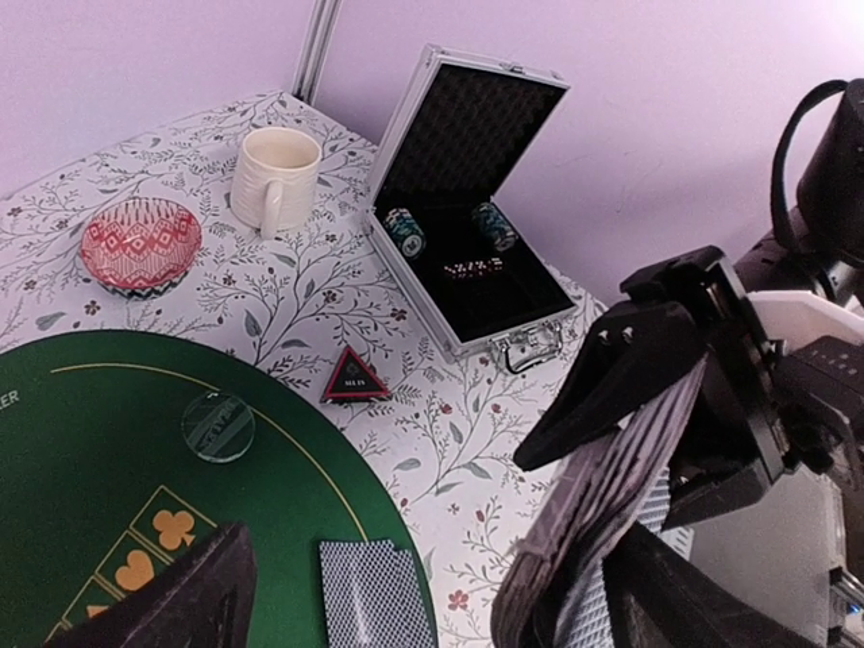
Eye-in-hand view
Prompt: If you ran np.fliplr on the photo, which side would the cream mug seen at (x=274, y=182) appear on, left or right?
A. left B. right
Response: B

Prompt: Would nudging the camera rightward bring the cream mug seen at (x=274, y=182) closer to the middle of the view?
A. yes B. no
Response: B

